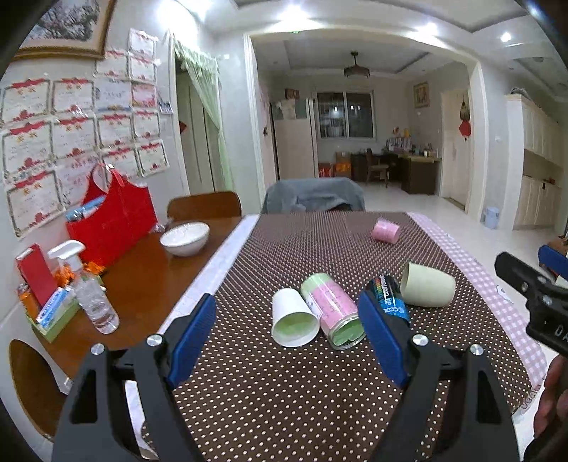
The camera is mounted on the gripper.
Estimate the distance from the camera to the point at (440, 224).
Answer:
About 7.5 feet
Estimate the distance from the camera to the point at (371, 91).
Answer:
About 12.9 feet
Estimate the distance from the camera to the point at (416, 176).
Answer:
About 11.0 feet
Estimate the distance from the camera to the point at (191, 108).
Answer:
About 6.3 feet
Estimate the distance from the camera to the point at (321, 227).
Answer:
About 2.4 feet
